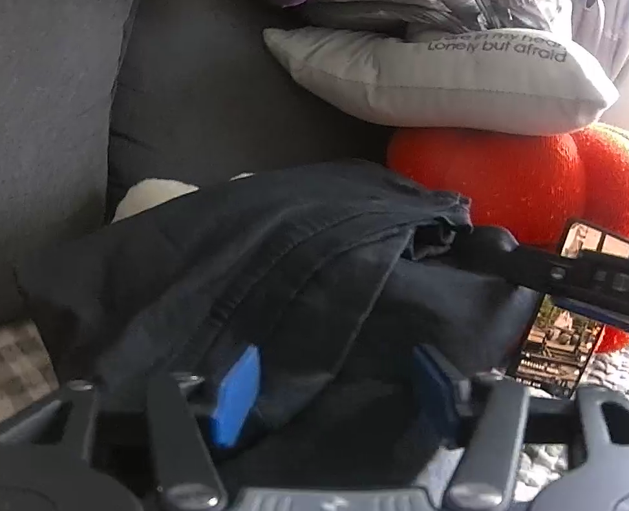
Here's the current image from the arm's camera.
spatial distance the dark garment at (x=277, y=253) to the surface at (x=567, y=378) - 13.2 inches
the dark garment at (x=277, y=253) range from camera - 7.6 inches
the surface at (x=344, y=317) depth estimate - 6.9 inches
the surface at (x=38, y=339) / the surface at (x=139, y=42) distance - 11.0 inches
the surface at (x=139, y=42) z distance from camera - 15.9 inches
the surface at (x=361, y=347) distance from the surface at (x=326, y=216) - 2.7 inches
